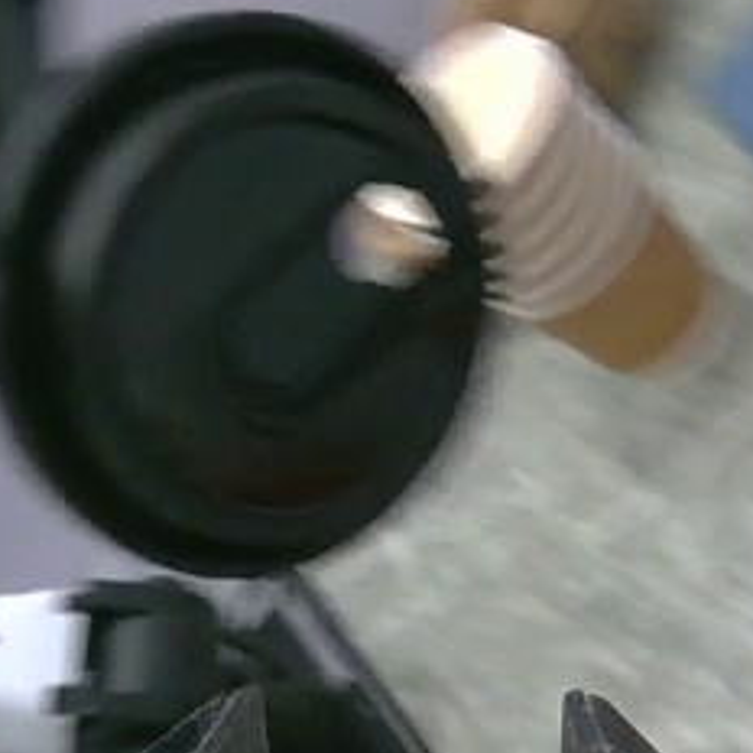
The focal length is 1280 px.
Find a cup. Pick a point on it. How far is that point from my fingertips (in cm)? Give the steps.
Where the fingertips would meet: pixel (406, 723), depth ≈ 14.9 cm
Cup: pixel (598, 264), depth ≈ 51.3 cm
Ahead = object depth − fingertip depth = 51.3 − 14.9 = 36.4 cm
Right of the fingertips ≈ 6.4 cm
Down from the fingertips ≈ -13.9 cm
Straight-line distance = √(ahead² + right² + down²) = √(36.4² + 6.4² + (-13.9)²) = 39.5 cm
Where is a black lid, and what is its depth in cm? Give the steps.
Pixel: (222, 394)
Opposite edges: (233, 573), (244, 15)
Apparent size = √((244 − 233)² + (573 − 15)²) = 558 px
Actual size ≈ 8.5 cm
Distance = focal length × actual size ÷ apparent size = 1280 × 8.5 ÷ 558 = 19.5 cm
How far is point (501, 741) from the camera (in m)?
0.579
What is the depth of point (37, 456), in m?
0.186
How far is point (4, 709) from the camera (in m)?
0.523
